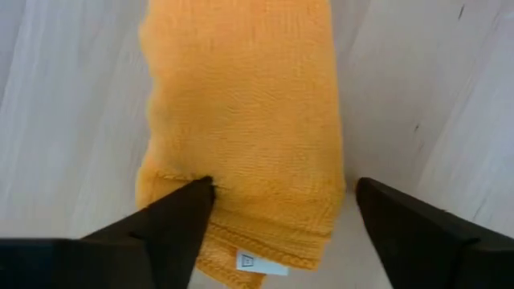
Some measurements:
**Question:** Is the orange microfiber towel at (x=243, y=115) at a distance of less than 7 cm from the tips of the gripper fingers? (Y/N)
**Answer:** Y

